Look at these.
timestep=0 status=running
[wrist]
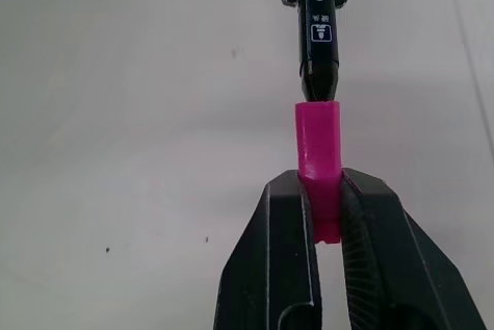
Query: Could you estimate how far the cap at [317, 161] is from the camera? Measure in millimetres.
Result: 95
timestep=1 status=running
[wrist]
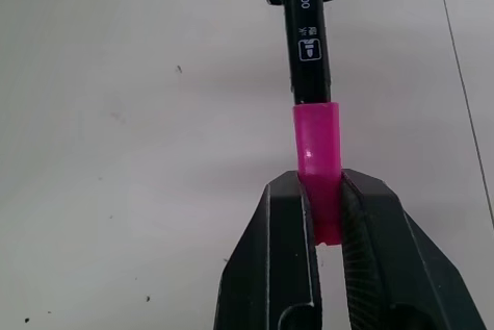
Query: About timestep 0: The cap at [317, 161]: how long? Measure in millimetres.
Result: 32
